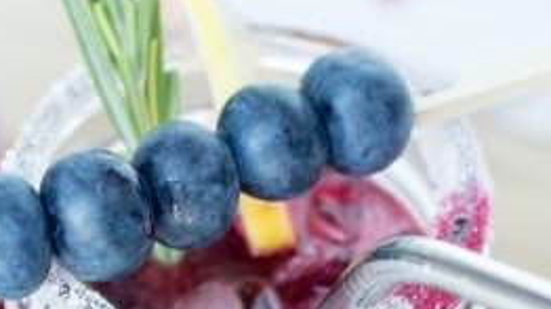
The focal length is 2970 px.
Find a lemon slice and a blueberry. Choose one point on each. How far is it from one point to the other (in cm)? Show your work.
Lemon slice: pixel (223, 85), depth ≈ 44.5 cm
Blueberry: pixel (97, 215), depth ≈ 40.8 cm
Difference across the image ≈ 2.7 cm
Depth difference = 44.5 - 40.8 = 3.7 cm
Total distance = √(difference across the image² + depth difference²) = √(2.7² + 3.7²) = 4.6 cm
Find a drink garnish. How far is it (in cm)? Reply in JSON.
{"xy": [427, 112], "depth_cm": 44.2}
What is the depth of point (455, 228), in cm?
43.7
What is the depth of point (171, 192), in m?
0.42
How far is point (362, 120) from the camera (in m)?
0.43
